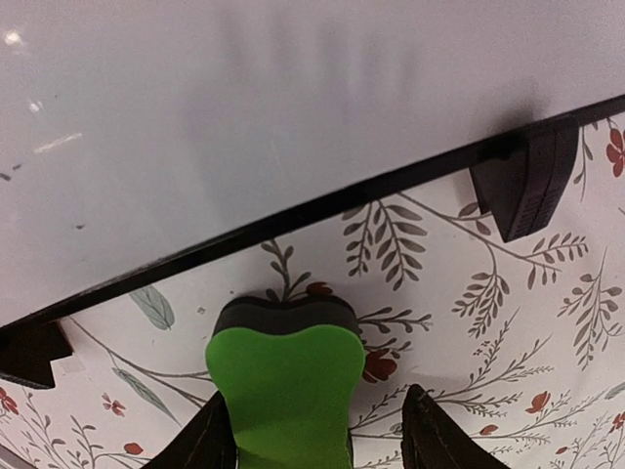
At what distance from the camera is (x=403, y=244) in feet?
0.29

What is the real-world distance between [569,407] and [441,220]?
0.399ft

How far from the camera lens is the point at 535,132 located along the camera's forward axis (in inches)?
1.78

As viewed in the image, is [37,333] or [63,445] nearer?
[37,333]

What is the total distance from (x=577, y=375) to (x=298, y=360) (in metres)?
0.13

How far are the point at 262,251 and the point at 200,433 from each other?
0.163 feet

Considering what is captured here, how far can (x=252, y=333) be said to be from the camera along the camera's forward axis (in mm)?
71

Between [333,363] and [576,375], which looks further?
[576,375]

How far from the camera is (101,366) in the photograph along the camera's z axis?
0.10 m

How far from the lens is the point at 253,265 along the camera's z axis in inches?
3.46

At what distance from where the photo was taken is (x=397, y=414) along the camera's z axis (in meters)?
0.10

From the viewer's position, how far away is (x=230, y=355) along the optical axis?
0.236ft

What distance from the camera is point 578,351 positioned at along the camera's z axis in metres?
0.10

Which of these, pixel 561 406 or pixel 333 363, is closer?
pixel 333 363

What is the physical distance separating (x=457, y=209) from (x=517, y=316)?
4.5 centimetres

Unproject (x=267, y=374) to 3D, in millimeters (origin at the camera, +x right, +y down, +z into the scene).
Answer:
(-11, 34, 73)

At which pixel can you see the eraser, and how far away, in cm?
(282, 391), 7.4 cm

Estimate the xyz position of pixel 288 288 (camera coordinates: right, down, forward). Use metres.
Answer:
(-0.007, 0.015, 0.090)
